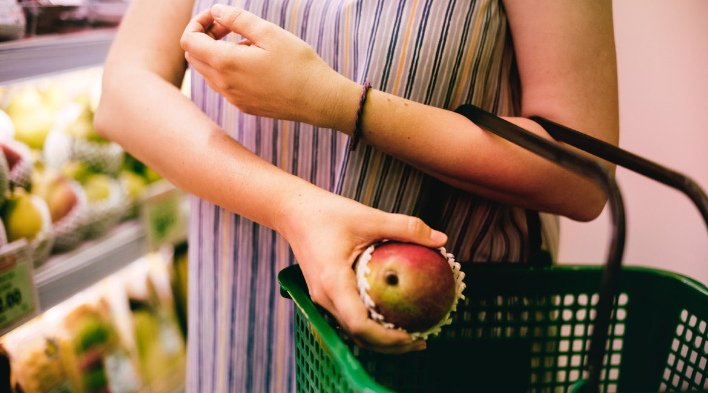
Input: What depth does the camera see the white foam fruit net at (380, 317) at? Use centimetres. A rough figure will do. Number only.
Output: 36
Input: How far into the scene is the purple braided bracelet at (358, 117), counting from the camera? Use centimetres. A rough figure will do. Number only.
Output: 42
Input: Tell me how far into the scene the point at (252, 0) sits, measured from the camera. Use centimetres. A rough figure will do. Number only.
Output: 49
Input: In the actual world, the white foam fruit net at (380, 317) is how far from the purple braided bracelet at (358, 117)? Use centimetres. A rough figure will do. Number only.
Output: 16
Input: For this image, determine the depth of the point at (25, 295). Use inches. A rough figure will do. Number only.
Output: 23
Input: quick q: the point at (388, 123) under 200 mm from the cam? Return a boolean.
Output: False
